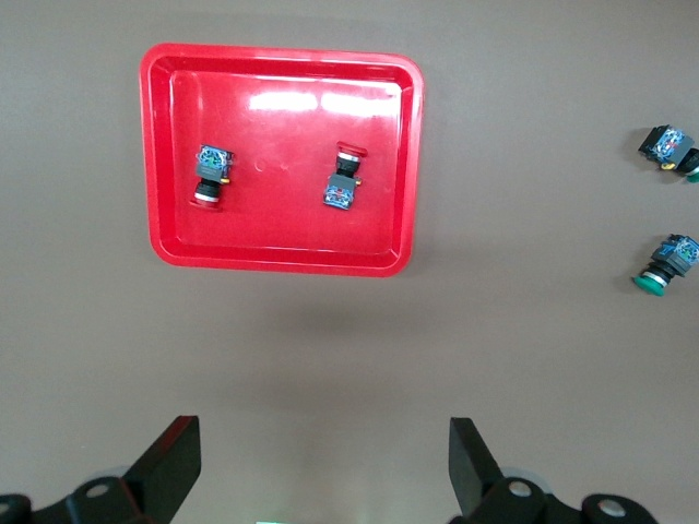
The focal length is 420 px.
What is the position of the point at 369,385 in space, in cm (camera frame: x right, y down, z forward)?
(2.4, 17.2, 60.9)

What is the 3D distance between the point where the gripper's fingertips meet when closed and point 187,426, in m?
0.05

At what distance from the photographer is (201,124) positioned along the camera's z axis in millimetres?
526

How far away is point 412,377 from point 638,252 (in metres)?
0.35

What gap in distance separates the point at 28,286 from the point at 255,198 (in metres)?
0.34

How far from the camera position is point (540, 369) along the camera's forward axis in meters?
0.60

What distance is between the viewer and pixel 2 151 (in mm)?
538

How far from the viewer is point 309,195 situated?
54.6cm

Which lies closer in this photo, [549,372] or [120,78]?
[120,78]

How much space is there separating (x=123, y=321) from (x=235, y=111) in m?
0.33

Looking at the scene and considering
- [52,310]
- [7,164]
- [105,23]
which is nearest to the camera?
[105,23]

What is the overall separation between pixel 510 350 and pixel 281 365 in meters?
0.33

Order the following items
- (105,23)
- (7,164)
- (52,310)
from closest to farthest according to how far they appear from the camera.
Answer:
1. (105,23)
2. (7,164)
3. (52,310)

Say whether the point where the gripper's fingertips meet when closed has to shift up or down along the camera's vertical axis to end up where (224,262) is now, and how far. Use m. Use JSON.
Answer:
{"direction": "up", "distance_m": 0.068}

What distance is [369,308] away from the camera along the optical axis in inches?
22.88

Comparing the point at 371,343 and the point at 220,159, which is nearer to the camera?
the point at 220,159

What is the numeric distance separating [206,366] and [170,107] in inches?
13.82

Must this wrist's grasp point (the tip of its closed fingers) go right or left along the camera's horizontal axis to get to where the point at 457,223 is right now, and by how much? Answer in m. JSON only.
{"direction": "right", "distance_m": 0.146}

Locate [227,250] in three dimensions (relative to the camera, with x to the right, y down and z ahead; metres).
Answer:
(-0.165, -0.021, 0.557)

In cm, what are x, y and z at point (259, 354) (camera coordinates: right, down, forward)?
(-13.3, 12.4, 60.1)

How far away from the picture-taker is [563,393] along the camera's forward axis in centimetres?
60.8

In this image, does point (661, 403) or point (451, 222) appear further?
point (661, 403)

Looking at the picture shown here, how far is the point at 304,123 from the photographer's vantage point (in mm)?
524

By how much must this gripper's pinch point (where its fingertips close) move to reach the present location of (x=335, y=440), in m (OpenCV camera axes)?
(-0.015, 0.198, 0.468)

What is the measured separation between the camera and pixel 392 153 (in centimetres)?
53.1

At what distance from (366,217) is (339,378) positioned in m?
0.23

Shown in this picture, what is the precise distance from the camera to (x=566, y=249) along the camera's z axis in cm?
55.7
